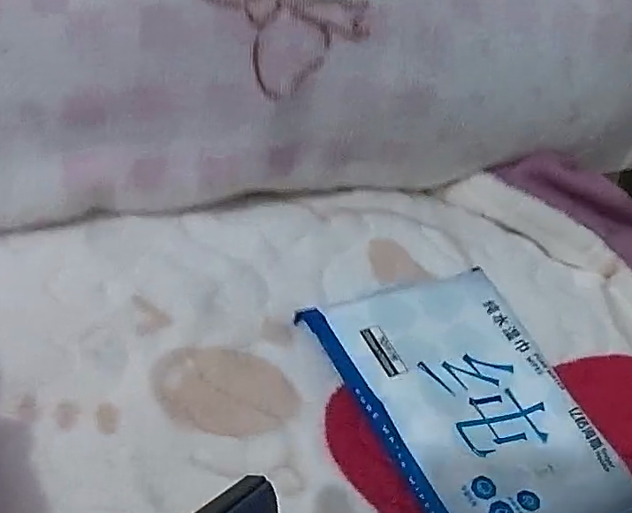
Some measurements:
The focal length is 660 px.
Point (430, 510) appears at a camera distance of 19.1cm.
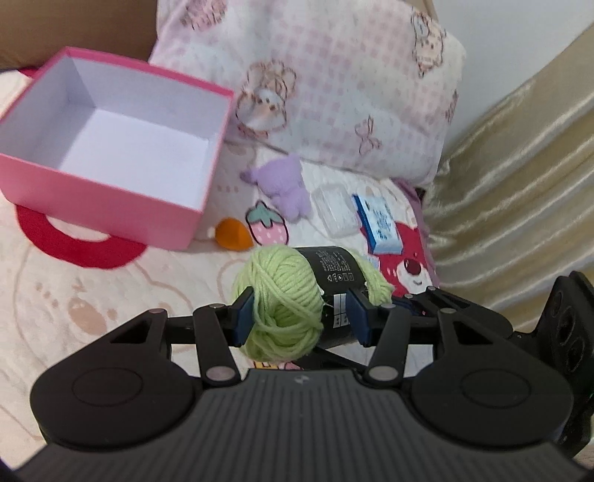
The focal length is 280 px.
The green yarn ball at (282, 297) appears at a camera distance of 13.1cm.
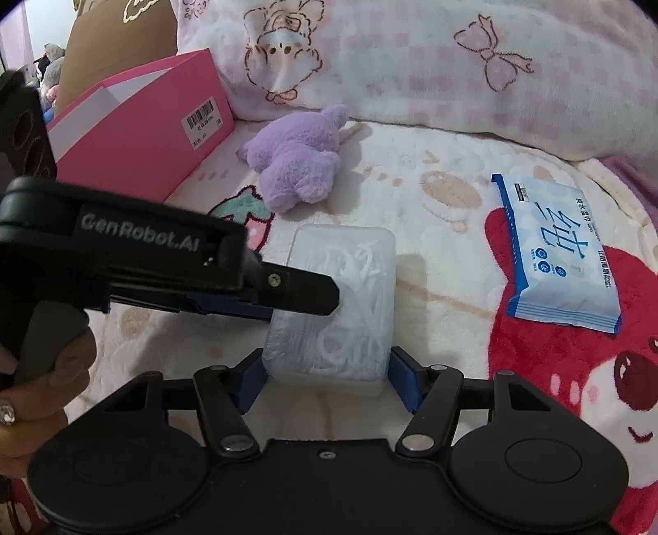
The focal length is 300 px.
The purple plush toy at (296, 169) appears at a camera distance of 19.8cm.
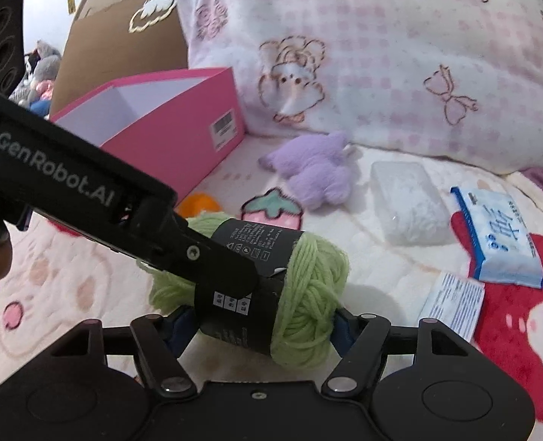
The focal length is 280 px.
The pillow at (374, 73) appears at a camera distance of 30.0cm.
